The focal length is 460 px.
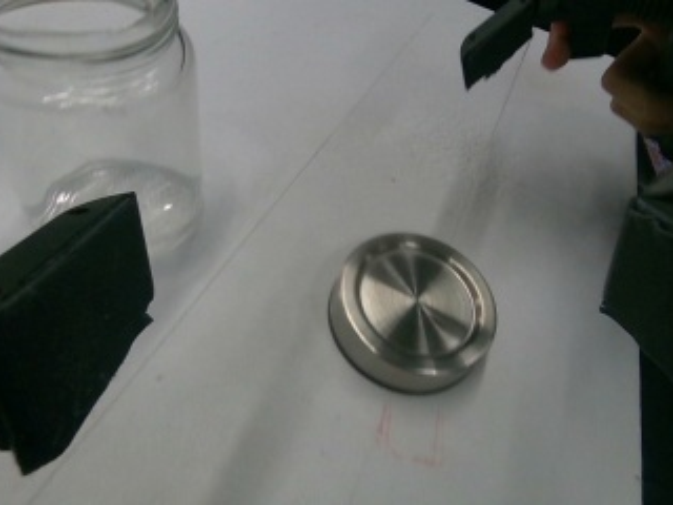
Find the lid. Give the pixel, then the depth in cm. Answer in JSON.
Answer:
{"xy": [413, 310], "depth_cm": 19.2}

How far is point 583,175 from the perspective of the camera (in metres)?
0.31

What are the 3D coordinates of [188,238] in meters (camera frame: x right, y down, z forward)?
(-0.069, -0.006, 0.215)

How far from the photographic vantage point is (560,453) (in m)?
0.18

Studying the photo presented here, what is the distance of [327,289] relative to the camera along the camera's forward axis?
0.696 feet

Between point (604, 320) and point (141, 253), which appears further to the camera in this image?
point (604, 320)

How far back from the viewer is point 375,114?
0.31 metres

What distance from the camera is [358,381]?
0.19 meters

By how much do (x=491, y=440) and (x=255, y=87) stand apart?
24.7 cm

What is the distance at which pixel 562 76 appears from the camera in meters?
0.40

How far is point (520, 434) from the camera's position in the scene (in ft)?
0.61

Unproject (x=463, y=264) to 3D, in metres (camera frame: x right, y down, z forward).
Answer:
(0.060, 0.005, 0.212)

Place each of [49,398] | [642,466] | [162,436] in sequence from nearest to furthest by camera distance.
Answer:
1. [49,398]
2. [162,436]
3. [642,466]

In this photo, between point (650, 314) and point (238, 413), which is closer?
point (650, 314)

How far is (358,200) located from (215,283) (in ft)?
0.30

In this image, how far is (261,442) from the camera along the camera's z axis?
16.6cm

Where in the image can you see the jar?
(76, 104)

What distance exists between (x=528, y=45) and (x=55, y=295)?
1.539 ft

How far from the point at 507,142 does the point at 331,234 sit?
0.17 m
